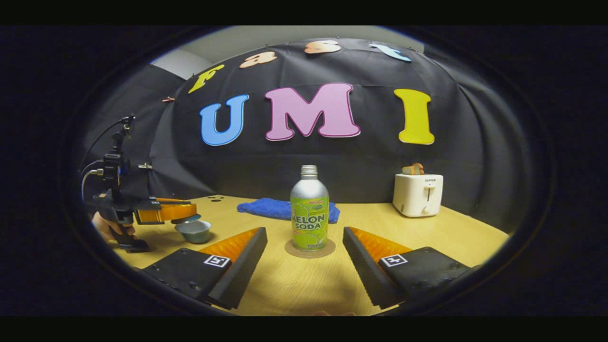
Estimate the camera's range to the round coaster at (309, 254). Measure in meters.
about 0.255 m
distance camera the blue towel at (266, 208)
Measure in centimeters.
about 51.1 cm
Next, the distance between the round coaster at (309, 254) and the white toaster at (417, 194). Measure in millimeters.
about 394 mm
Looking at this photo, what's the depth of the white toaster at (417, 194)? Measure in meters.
about 0.391 m
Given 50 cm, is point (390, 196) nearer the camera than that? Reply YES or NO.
NO
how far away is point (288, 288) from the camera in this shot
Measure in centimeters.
about 15.9 cm
